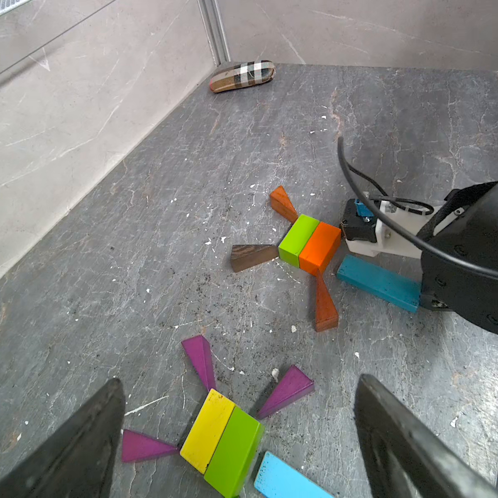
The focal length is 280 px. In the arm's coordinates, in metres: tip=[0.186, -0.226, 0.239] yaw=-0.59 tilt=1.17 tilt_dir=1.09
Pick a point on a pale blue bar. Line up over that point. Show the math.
Pale blue bar: at (286, 481)
Where the gripper would land: (300, 450)
Error right in the image ≈ -0.014 m
Error up in the image ≈ -0.021 m
Image right, in the arm's axes = (cos(yaw), sin(yaw)) = (cos(-0.59), sin(-0.59)) = (0.831, -0.556)
Image up, in the arm's axes = (-sin(yaw), cos(yaw)) = (0.556, 0.831)
Move = error right × image right + error up × image up = -0.014 × (0.831, -0.556) + (-0.021) × (0.556, 0.831) = (-0.023, -0.010) m
Goal = tip + move = (0.186, -0.226) + (-0.023, -0.010) = (0.163, -0.236) m
Length of the move = √((-0.023)² + (-0.010)²) = 0.025 m
Lined up to begin with (within 0.02 m)? 0.025 ≥ 0.02, so no
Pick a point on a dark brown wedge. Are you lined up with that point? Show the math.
Dark brown wedge: at (254, 257)
Where the gripper would land: (300, 450)
Error right in the image ≈ -0.031 m
Error up in the image ≈ 0.199 m
Image right, in the arm's axes = (cos(yaw), sin(yaw)) = (cos(-0.59), sin(-0.59)) = (0.831, -0.556)
Image up, in the arm's axes = (-sin(yaw), cos(yaw)) = (0.556, 0.831)
Move = error right × image right + error up × image up = -0.031 × (0.831, -0.556) + 0.199 × (0.556, 0.831) = (0.085, 0.183) m
Goal = tip + move = (0.186, -0.226) + (0.085, 0.183) = (0.271, -0.043) m
Length of the move = √(0.085² + 0.183²) = 0.202 m
Lined up (within 0.02 m)? 0.202 ≥ 0.02, so no
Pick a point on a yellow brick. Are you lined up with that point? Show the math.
Yellow brick: at (208, 431)
Where the gripper would land: (300, 450)
Error right in the image ≈ -0.082 m
Error up in the image ≈ 0.013 m
Image right, in the arm's axes = (cos(yaw), sin(yaw)) = (cos(-0.59), sin(-0.59)) = (0.831, -0.556)
Image up, in the arm's axes = (-sin(yaw), cos(yaw)) = (0.556, 0.831)
Move = error right × image right + error up × image up = -0.082 × (0.831, -0.556) + 0.013 × (0.556, 0.831) = (-0.061, 0.056) m
Goal = tip + move = (0.186, -0.226) + (-0.061, 0.056) = (0.125, -0.170) m
Length of the move = √((-0.061)² + 0.056²) = 0.083 m
Lined up (within 0.02 m)? 0.083 ≥ 0.02, so no
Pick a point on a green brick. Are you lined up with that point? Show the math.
Green brick: at (233, 452)
Where the gripper would land: (300, 450)
Error right in the image ≈ -0.057 m
Error up in the image ≈ -0.002 m
Image right, in the arm's axes = (cos(yaw), sin(yaw)) = (cos(-0.59), sin(-0.59)) = (0.831, -0.556)
Image up, in the arm's axes = (-sin(yaw), cos(yaw)) = (0.556, 0.831)
Move = error right × image right + error up × image up = -0.057 × (0.831, -0.556) + (-0.002) × (0.556, 0.831) = (-0.048, 0.030) m
Goal = tip + move = (0.186, -0.226) + (-0.048, 0.030) = (0.138, -0.196) m
Length of the move = √((-0.048)² + 0.030²) = 0.057 m
Lined up (within 0.02 m)? 0.057 ≥ 0.02, so no
